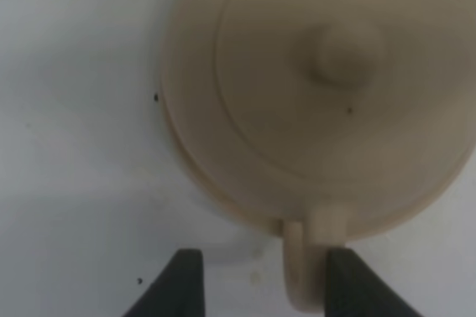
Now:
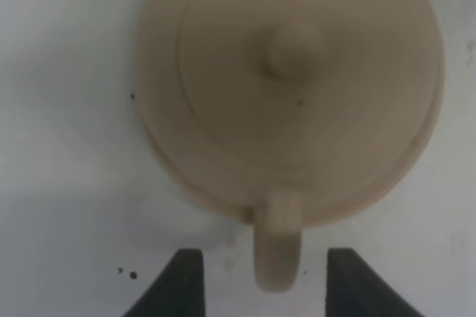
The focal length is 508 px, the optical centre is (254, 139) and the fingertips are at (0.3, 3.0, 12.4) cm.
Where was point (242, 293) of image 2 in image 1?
[267, 308]
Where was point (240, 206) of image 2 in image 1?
[271, 218]
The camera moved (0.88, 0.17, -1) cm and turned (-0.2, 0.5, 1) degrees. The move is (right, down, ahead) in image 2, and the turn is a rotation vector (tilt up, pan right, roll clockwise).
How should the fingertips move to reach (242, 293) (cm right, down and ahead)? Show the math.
In image 1: (267, 308)
Lens distortion: small
Corrected for the turn = (267, 308) rotated by (0.2, -0.5, -1) degrees = (265, 306)
Parallax in x = 265 - 242 = 23 px
Pixels from centre = 265 - 254 = 11 px
Depth = (focal length * move right - pixels from centre * move ahead) / parallax = (508 * 0.88 - 11 * (-1)) / 23 = (447.04 - (-11)) / 23 = 458.04 / 23 = 19.9 cm
Right of the camera = (x - centre x) * depth / focal length = (242 - 254) * 19.9 / 508 = -0.5 cm
Down from the camera = (y - centre y) * depth / focal length = (293 - 139) * 19.9 / 508 = 6.0 cm
Offset = (right, down, depth) - fingertips = (-0.5, 6.0, 19.9) - (0.3, 3.0, 12.4) = (-0.8, 3.0, 7.5) cm
Between the fingers? no
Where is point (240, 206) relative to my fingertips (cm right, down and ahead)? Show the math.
In image 1: (271, 218)
Lens distortion: small
Corrected for the turn = (271, 218) rotated by (0.2, -0.5, -1) degrees = (268, 216)
Parallax in x = 268 - 240 = 28 px
Pixels from centre = 268 - 254 = 14 px
Depth = (focal length * move right - pixels from centre * move ahead) / parallax = (508 * 0.88 - 14 * (-1)) / 28 = (447.04 - (-14)) / 28 = 461.04 / 28 = 16.5 cm
Right of the camera = (x - centre x) * depth / focal length = (240 - 254) * 16.5 / 508 = -0.5 cm
Down from the camera = (y - centre y) * depth / focal length = (206 - 139) * 16.5 / 508 = 2.2 cm
Offset = (right, down, depth) - fingertips = (-0.5, 2.2, 16.5) - (0.3, 3.0, 12.4) = (-0.8, -0.8, 4.1) cm
Between the fingers? no
